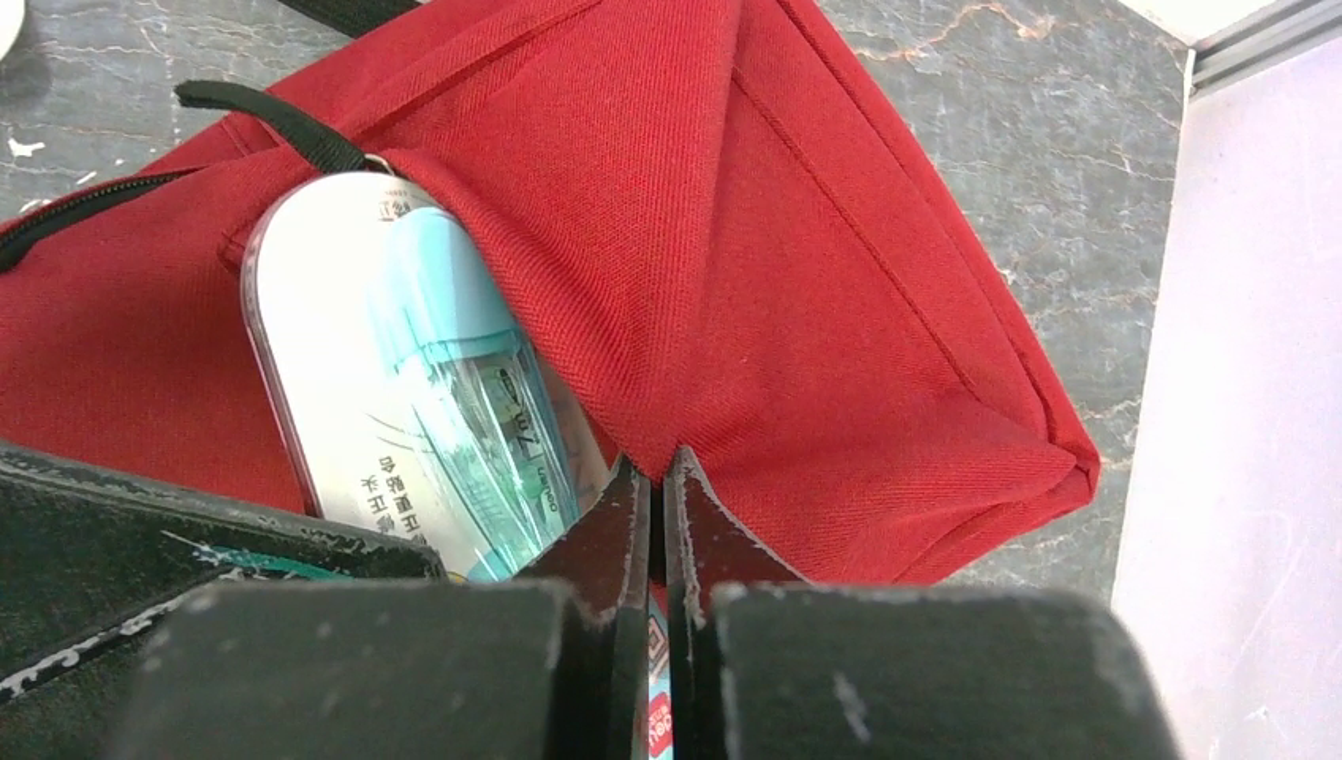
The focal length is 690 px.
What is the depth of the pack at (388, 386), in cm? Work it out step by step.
True span ≈ 5.5 cm
Endpoints: (280, 427), (524, 336)
Apparent span = √((524 − 280)² + (427 − 336)²) = 260 px
Distance from the camera = focal length × true span / apparent span = 690 × 5.5 / 260 = 14.6 cm
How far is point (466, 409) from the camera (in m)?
0.147
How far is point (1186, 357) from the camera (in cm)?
46.3
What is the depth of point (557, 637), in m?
0.034
